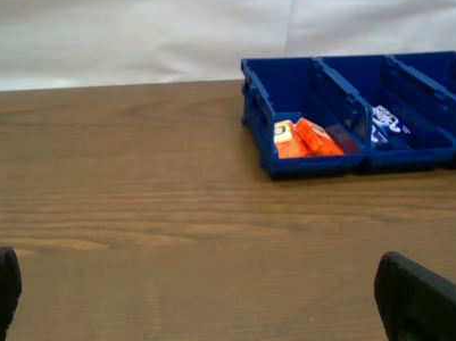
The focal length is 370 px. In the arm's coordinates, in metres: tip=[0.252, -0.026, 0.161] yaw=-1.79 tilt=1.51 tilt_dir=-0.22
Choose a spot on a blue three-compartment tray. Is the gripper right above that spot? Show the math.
Blue three-compartment tray: at (452, 97)
Where the gripper would land: below the picture
Gap right in the picture: about 0.247 m
Gap up in the picture: about 0.294 m
Picture right, in the arm's axes = (cos(yaw), sin(yaw)) = (cos(-1.79), sin(-1.79)) = (-0.217, -0.976)
Picture up, in the arm's axes = (-sin(yaw), cos(yaw)) = (0.976, -0.217)
Move = gap right * picture right + gap up * picture up = 0.247 * (-0.217, -0.976) + 0.294 * (0.976, -0.217) = (0.233, -0.305) m
Goal = tip + move = (0.252, -0.026) + (0.233, -0.305) = (0.485, -0.331) m
Length of the move = sqrt(0.233^2 + (-0.305)^2) = 0.384 m
Lined up (within 0.02 m)? 0.384 >= 0.02, so no
